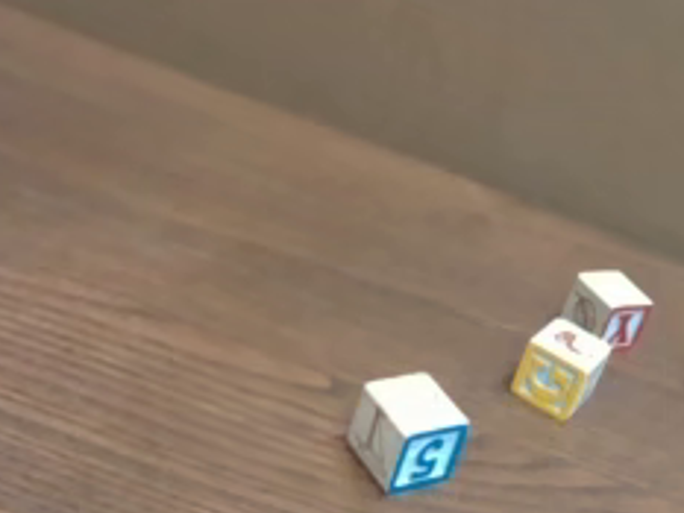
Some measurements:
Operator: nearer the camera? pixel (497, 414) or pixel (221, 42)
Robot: pixel (497, 414)
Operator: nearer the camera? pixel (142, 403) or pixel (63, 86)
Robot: pixel (142, 403)
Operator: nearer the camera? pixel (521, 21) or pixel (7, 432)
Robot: pixel (7, 432)
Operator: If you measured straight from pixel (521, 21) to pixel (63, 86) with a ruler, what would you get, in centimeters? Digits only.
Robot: 26.6
